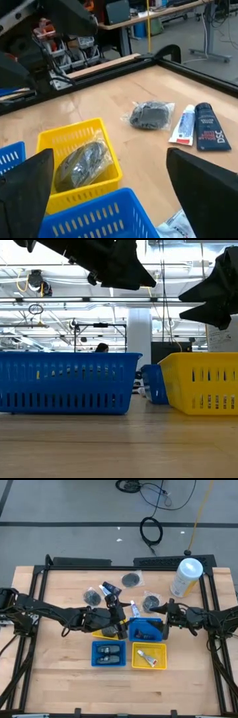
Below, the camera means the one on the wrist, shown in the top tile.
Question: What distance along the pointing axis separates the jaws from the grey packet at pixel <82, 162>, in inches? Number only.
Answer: 6.8

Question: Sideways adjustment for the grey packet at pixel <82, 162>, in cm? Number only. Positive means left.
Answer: 2.0

